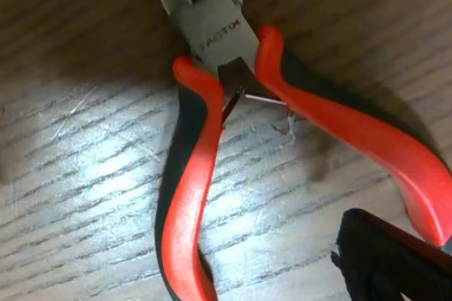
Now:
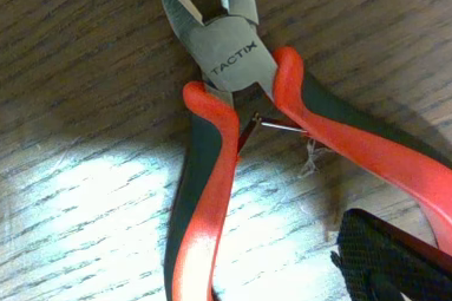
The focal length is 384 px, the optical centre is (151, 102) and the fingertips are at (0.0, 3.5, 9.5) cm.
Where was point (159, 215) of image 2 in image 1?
[151, 180]
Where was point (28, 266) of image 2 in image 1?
[31, 226]
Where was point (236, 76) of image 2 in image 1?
[221, 51]
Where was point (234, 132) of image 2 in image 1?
[219, 105]
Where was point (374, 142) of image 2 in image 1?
[348, 114]
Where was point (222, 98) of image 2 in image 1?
[208, 72]
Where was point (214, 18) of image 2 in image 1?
out of view
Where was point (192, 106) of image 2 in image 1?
[181, 79]
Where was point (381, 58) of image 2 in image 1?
[358, 38]
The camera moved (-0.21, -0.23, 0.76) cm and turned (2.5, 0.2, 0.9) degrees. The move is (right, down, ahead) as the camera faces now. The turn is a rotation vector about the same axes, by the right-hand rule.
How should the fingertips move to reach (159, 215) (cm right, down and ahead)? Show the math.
In image 1: (151, 180)
Lens distortion: small
With the camera's turn undone = (151, 180) rotated by (-2.5, -0.2, -0.9) degrees = (151, 198)
Disparity in y = 198 - 215 = -17 px
Pixels from centre = 198 - 102 = 96 px
Depth = (focal length * move down - pixels from centre * move ahead) / disparity = (384 * (-0.23) - 96 * 0.76) / (-17) = (-88.32 - 72.96) / (-17) = -161.28 / (-17) = 9.5 cm
Right of the camera = (x - centre x) * depth / focal length = (159 - 151) * 9.5 / 384 = 0.2 cm
Down from the camera = (y - centre y) * depth / focal length = (215 - 102) * 9.5 / 384 = 2.8 cm
Offset = (right, down, depth) - fingertips = (0.2, 2.8, 9.5) - (0.0, 3.5, 9.5) = (0.2, -0.7, 0.0) cm
Would closing now pinch that exact spot? yes
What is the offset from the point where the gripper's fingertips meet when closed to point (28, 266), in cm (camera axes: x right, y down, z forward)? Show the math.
In image 1: (31, 226)
Lens distortion: small
With the camera's turn undone = (31, 226) rotated by (-2.5, -0.2, -0.9) degrees = (30, 247)
Disparity in y = 247 - 266 = -19 px
Pixels from centre = 247 - 102 = 145 px
Depth = (focal length * move down - pixels from centre * move ahead) / disparity = (384 * (-0.23) - 145 * 0.76) / (-19) = (-88.32 - 110.2) / (-19) = -198.52 / (-19) = 10.4 cm
Right of the camera = (x - centre x) * depth / focal length = (28 - 151) * 10.4 / 384 = -3.3 cm
Down from the camera = (y - centre y) * depth / focal length = (266 - 102) * 10.4 / 384 = 4.4 cm
Offset = (right, down, depth) - fingertips = (-3.3, 4.4, 10.4) - (0.0, 3.5, 9.5) = (-3.3, 0.9, 0.9) cm
Would closing now pinch that exact spot? maybe
